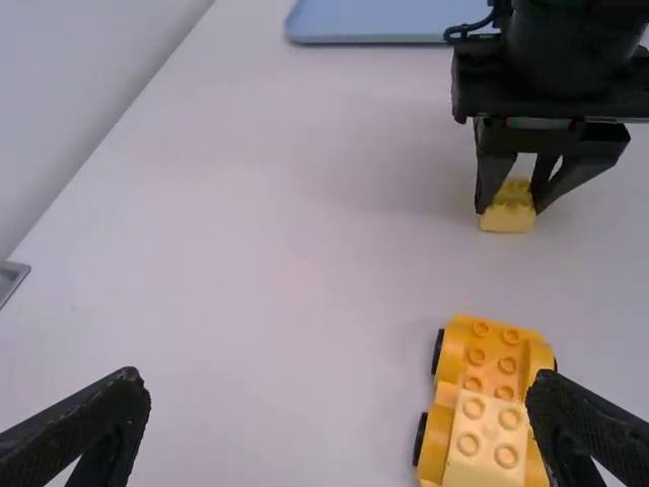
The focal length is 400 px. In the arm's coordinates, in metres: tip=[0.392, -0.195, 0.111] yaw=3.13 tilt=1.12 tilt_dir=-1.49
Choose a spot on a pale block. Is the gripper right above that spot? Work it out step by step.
Pale block: at (487, 446)
Spot straight below the gripper: (387, 475)
Offset right in the picture ~ 0.047 m
Offset up in the picture ~ 0.005 m
Picture right, in the arm's axes = (cos(yaw), sin(yaw)) = (cos(3.13), sin(3.13)) = (-1.000, 0.012)
Picture up, in the arm's axes = (-sin(yaw), cos(yaw)) = (-0.012, -1.000)
Move = offset right * picture right + offset up * picture up = 0.047 * (-1.000, 0.012) + 0.005 * (-0.012, -1.000) = (-0.047, -0.004) m
Target = tip + move = (0.392, -0.195) + (-0.047, -0.004) = (0.345, -0.199) m
Length of the move = sqrt((-0.047)**2 + (-0.004)**2) = 0.047 m
Lined up (within 0.02 m)? 0.047 >= 0.02, so no
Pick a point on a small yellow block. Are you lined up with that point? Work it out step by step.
Small yellow block: at (507, 217)
Spot straight below the gripper: (387, 475)
Offset right in the picture ~ 0.094 m
Offset up in the picture ~ 0.146 m
Picture right, in the arm's axes = (cos(yaw), sin(yaw)) = (cos(3.13), sin(3.13)) = (-1.000, 0.012)
Picture up, in the arm's axes = (-sin(yaw), cos(yaw)) = (-0.012, -1.000)
Move = offset right * picture right + offset up * picture up = 0.094 * (-1.000, 0.012) + 0.146 * (-0.012, -1.000) = (-0.096, -0.145) m
Target = tip + move = (0.392, -0.195) + (-0.096, -0.145) = (0.296, -0.340) m
Length of the move = sqrt((-0.096)**2 + (-0.145)**2) = 0.174 m
Lined up (within 0.02 m)? 0.174 >= 0.02, so no
